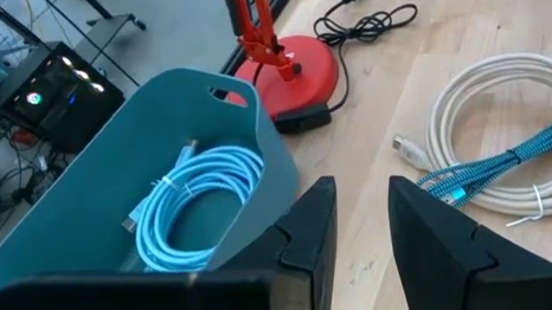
Q: If the camera pans right, will the white coil at 524,130 drift toward the middle of the frame?
A: yes
Q: If a hook dragged the teal basket at 97,161 horizontally until it reached the nearer side edge of the picture, would it move left or right?
A: left
Q: To open up the sideways distance to the white coil at 524,130, should the arm shift right or left as seen by the wrist camera?
A: left
Q: If the camera wanted to lean toward the teal basket at 97,161, which way would it lean, left or right?
A: left
